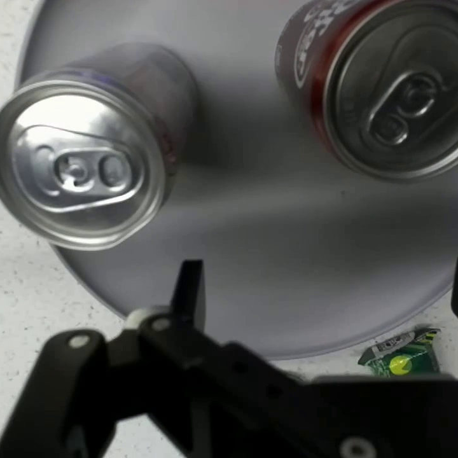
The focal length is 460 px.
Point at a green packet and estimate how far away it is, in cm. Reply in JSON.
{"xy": [403, 356], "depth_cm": 30.3}
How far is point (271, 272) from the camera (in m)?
0.285
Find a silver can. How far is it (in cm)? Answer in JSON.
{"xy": [78, 168], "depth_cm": 14.0}
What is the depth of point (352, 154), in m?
0.142
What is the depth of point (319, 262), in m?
0.284
